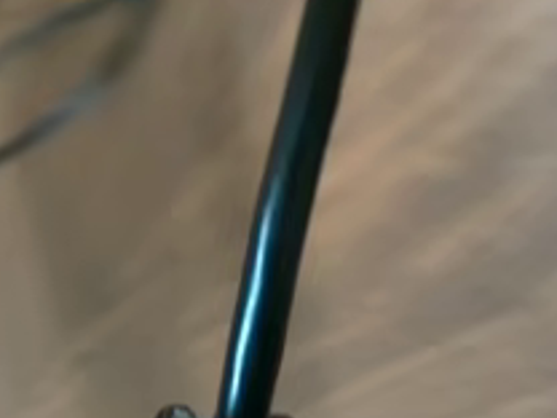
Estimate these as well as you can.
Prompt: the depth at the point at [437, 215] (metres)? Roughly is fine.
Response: The depth is 0.21 metres.

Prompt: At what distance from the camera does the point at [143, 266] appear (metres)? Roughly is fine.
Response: Somewhere near 0.33 metres.

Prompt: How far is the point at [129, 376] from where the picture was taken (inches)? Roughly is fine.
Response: I'd say 15 inches.

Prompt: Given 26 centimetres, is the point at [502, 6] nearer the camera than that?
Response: yes

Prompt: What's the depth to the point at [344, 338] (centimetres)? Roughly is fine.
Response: About 26 centimetres from the camera.

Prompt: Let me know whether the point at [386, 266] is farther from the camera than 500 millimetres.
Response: no

